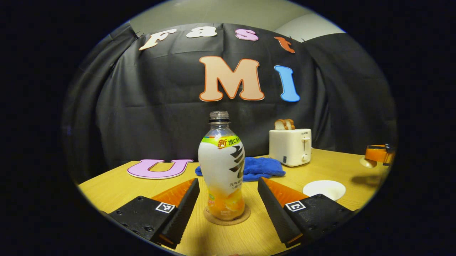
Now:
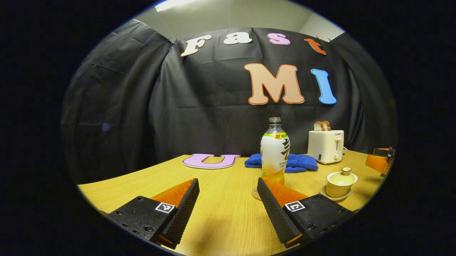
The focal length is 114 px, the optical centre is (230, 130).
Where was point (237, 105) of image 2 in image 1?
[187, 102]
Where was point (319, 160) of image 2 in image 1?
[284, 163]
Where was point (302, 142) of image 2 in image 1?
[261, 143]
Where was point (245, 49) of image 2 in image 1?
[206, 42]
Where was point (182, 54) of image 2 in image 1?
[141, 47]
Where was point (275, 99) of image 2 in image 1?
[231, 95]
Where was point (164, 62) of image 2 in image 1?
[121, 57]
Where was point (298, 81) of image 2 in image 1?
[259, 77]
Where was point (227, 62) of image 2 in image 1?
[183, 55]
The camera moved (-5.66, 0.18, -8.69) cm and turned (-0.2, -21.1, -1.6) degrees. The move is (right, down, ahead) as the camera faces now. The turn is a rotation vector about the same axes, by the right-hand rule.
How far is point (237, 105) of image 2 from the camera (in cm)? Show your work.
In image 1: (187, 102)
Lens distortion: too large to triangulate
Depth by eye ≈ 73.9 cm
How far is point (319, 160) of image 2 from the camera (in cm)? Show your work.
In image 1: (284, 163)
Lens distortion: too large to triangulate
Depth by eye ≈ 43.2 cm
